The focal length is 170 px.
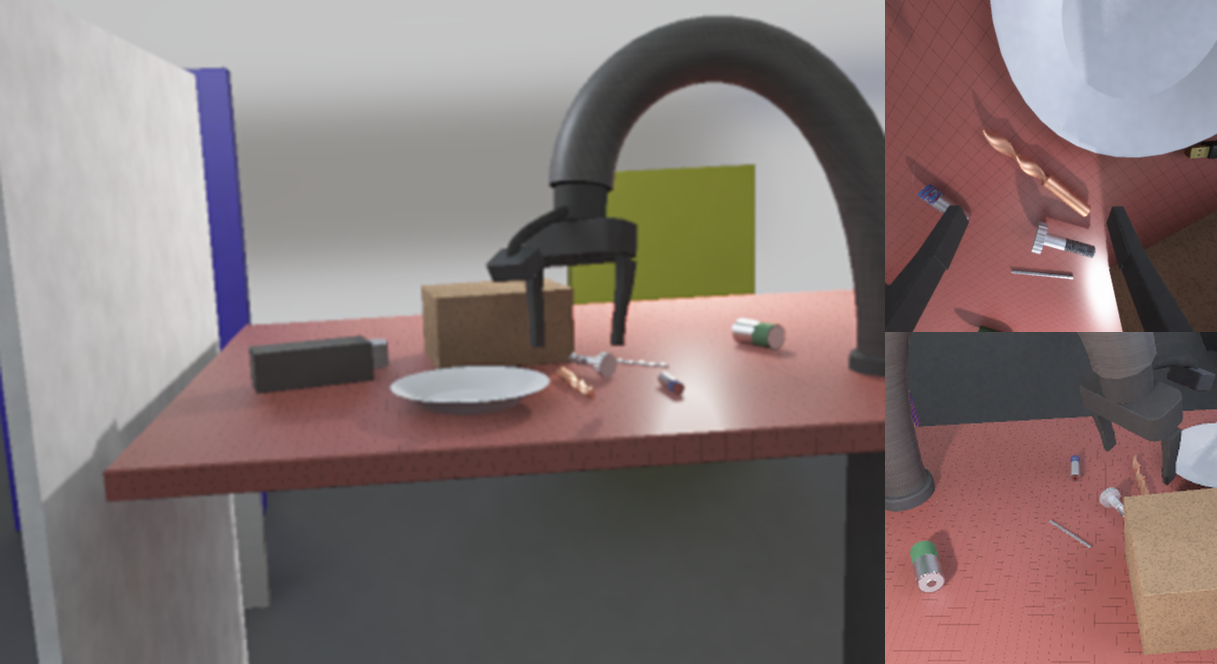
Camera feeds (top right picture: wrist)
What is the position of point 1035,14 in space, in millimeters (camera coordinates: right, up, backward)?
(-8, 87, -95)

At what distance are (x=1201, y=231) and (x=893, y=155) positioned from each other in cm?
29.0

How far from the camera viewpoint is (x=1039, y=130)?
0.134 m

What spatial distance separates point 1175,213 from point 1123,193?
0.055 meters

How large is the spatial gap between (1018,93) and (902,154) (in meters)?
0.126

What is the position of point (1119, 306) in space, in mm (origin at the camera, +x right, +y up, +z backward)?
(65, -135, -159)

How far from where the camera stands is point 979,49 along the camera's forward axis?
4.53 inches

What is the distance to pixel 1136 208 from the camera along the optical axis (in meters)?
0.156

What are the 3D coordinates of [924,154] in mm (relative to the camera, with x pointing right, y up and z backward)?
(-115, 11, -154)

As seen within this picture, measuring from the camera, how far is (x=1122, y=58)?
10.5cm

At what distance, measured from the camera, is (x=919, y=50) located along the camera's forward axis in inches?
4.69

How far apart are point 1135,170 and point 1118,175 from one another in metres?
0.014

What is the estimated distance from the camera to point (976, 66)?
4.71 inches

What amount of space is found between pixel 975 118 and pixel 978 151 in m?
0.029

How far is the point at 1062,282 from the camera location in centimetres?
21.3

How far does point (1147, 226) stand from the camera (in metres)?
0.163

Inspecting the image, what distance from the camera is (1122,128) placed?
0.114m
